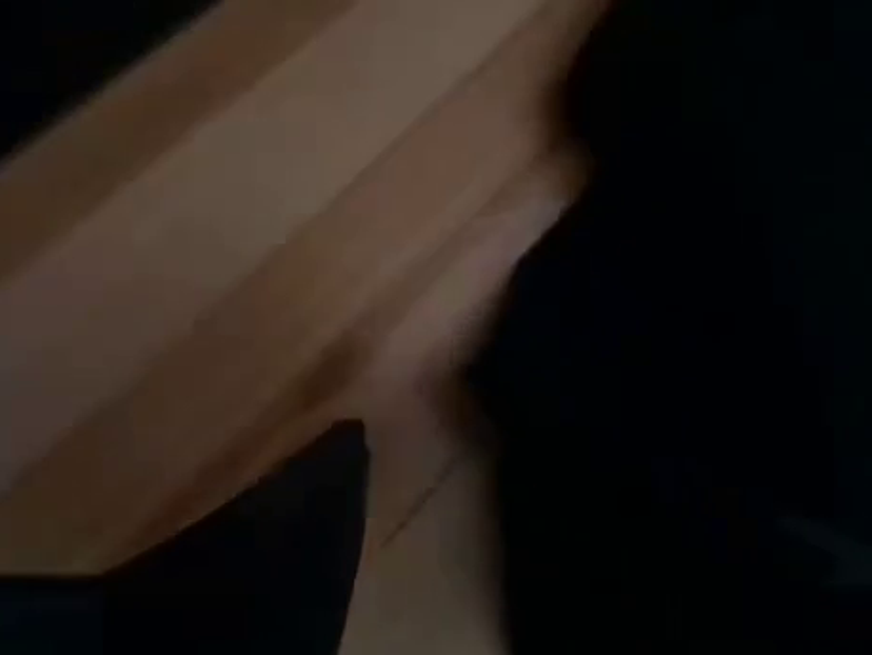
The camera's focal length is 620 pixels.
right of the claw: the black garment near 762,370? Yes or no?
yes
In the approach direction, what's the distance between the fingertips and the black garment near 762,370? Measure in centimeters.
Roughly 1.2 cm.
